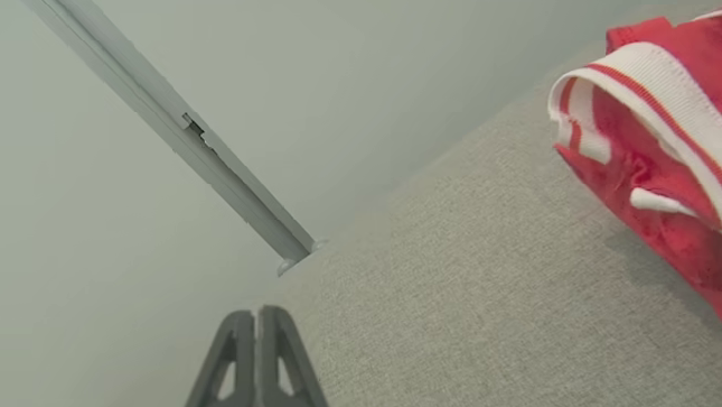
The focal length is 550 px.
The point at (475, 104) or the point at (674, 308), which one's closer?
the point at (674, 308)

Which is closest to the camera between the point at (519, 137) and the point at (466, 73)?
the point at (519, 137)

which one is more distant the point at (352, 380) or the point at (388, 107)
the point at (388, 107)

Estimate depth: the point at (585, 105). I need it in cm.
about 24.1 centimetres

What's the as-the-crow-flies distance from the point at (466, 73) to the point at (475, 104) (cm)?
about 4.3 centimetres

